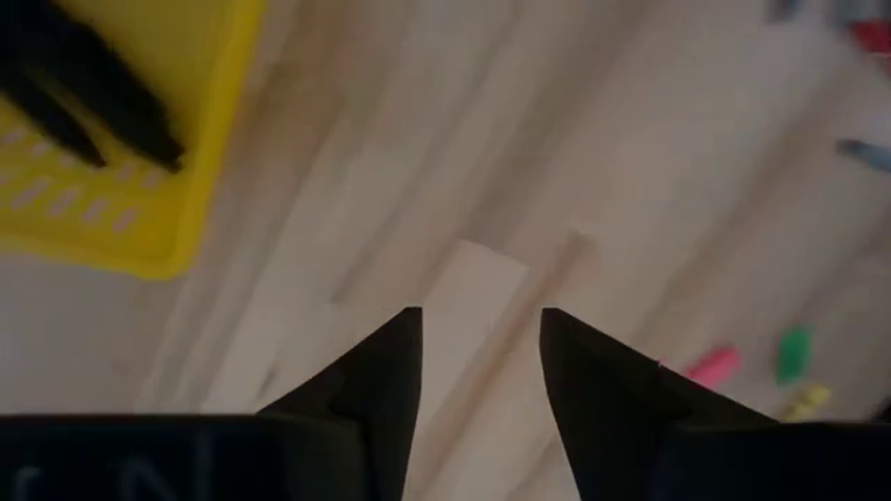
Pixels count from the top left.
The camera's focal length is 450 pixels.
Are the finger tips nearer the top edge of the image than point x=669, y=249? no
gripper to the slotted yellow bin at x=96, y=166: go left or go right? left
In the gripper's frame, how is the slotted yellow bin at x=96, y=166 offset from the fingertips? left 112mm, up 35mm and forward 33mm
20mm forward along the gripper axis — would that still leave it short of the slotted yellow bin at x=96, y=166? yes
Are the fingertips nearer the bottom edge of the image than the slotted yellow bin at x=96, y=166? yes
